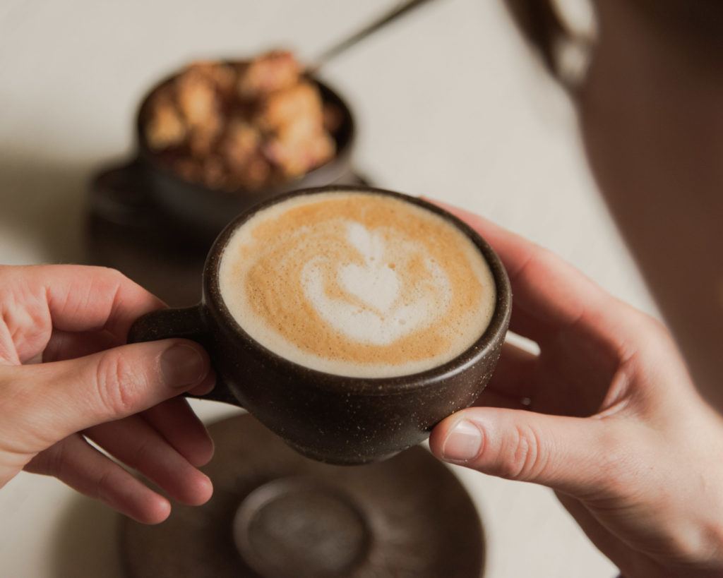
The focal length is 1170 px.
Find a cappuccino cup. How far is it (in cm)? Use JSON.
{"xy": [345, 318], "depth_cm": 36.2}
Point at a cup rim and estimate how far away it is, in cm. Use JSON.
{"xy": [366, 382], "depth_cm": 33.6}
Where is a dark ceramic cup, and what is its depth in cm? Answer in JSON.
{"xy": [323, 394], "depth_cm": 33.8}
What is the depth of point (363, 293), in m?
0.37
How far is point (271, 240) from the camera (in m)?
0.38
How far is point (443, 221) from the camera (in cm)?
40.0
